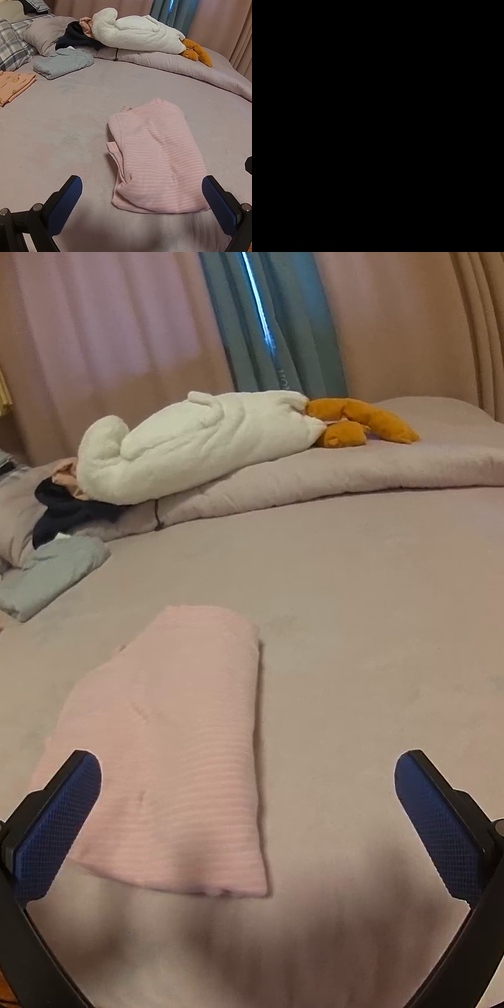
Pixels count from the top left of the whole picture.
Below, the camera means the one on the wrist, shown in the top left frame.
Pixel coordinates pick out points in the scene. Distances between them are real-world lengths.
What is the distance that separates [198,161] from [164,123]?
10.1 cm

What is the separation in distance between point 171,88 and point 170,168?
1.253 ft

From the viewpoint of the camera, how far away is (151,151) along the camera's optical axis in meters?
0.24

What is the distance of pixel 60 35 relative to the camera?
66.3cm

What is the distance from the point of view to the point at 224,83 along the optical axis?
0.62 m

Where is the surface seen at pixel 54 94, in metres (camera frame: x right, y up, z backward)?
(-0.224, 0.099, -0.398)

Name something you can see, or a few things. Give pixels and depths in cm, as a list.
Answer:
- mauve bedsheet [38, 146]: 25.8 cm

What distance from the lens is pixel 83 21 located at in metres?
0.53

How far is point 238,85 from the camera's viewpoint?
0.61 metres

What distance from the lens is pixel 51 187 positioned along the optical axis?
204mm

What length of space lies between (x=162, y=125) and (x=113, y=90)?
0.23 m

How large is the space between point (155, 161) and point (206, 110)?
349mm

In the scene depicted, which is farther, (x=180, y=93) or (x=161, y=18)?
(x=161, y=18)

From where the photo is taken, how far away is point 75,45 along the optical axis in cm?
61.1

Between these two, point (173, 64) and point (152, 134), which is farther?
point (173, 64)

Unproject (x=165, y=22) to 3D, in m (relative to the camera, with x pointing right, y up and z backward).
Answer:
(0.333, 0.987, -1.060)

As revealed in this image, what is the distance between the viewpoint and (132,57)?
2.115 ft

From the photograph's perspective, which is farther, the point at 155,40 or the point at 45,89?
the point at 155,40
